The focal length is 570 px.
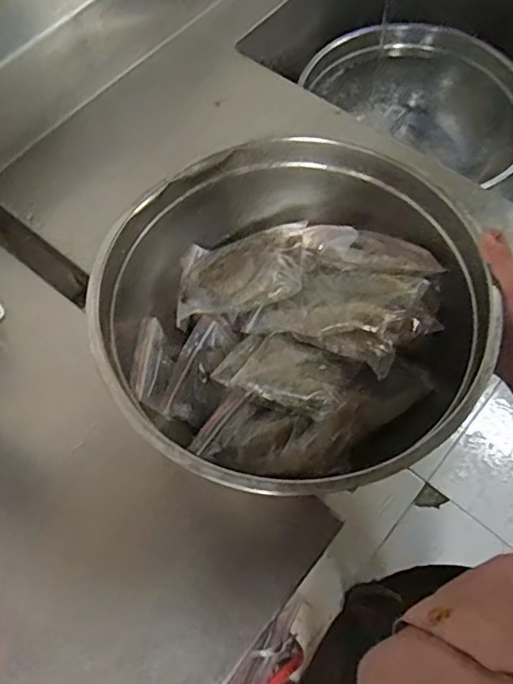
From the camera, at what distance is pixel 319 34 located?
0.97 metres

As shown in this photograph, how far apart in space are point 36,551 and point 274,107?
612 millimetres

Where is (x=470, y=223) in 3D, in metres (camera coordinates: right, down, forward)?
(0.182, -0.101, 0.490)

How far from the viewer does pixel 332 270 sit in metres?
0.53

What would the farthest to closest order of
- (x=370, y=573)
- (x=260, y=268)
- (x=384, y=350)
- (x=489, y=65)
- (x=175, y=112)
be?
(x=370, y=573), (x=489, y=65), (x=175, y=112), (x=260, y=268), (x=384, y=350)

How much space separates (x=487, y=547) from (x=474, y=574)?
113.9 centimetres

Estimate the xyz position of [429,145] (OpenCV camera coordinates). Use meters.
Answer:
(0.301, -0.344, 1.004)

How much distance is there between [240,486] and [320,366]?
137 mm

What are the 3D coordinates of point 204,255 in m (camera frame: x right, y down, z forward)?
(-0.054, -0.089, 0.587)

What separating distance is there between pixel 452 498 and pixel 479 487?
0.07 m

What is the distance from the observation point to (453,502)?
1403 mm

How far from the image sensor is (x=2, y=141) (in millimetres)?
679

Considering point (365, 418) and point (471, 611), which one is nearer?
point (471, 611)

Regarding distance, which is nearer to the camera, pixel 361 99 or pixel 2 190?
pixel 2 190

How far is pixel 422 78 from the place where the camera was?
1042 mm

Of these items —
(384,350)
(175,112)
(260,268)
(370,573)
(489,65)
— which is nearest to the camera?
(384,350)

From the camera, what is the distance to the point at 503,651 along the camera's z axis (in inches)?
10.81

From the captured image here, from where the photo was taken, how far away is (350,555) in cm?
137.5

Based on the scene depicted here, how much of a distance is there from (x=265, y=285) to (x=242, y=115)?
35.5 cm

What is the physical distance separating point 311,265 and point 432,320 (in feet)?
0.39

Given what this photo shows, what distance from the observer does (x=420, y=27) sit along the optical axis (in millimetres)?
970

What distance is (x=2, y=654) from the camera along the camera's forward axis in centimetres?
50.8

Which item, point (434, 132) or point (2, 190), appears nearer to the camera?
point (2, 190)
